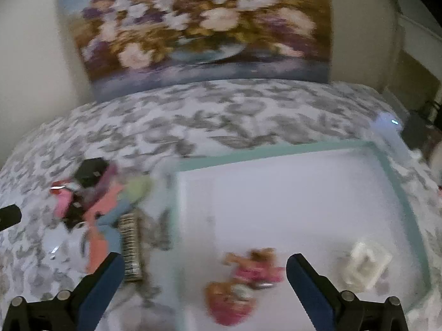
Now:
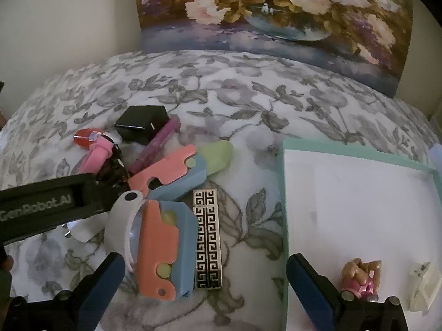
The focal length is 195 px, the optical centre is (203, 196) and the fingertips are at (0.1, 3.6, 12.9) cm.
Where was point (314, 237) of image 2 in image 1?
[211, 236]
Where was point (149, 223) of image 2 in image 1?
[92, 241]
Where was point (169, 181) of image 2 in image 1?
[106, 212]
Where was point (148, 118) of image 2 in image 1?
[92, 168]
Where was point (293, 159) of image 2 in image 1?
[192, 178]
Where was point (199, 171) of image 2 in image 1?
[125, 201]
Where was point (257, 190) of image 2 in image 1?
[165, 207]
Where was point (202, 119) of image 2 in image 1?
[131, 160]
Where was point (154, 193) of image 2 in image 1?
[98, 221]
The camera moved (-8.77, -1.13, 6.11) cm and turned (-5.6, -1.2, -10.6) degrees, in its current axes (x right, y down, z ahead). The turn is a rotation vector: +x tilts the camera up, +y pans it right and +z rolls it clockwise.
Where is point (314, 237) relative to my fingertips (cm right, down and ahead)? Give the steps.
In image 1: (211, 236)
Lens distortion: too large to triangulate
Depth by eye ≈ 14.3 cm
Right of the camera ≈ 9.3 cm
Down from the camera ≈ 3.4 cm
From the fingertips = (right, down, depth) - fingertips = (9.3, 3.4, 14.3) - (0.1, 3.6, 12.9) = (9.2, -0.2, 1.4) cm
Between the fingers? no
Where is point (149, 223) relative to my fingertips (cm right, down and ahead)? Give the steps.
In image 1: (92, 241)
Lens distortion: too large to triangulate
Depth by eye ≈ 13.1 cm
Right of the camera ≈ -3.8 cm
Down from the camera ≈ 1.8 cm
From the fingertips = (right, down, depth) - fingertips = (-3.8, 1.8, 13.1) - (0.1, 3.6, 12.9) = (-3.9, -1.8, 0.2) cm
Between the fingers? maybe
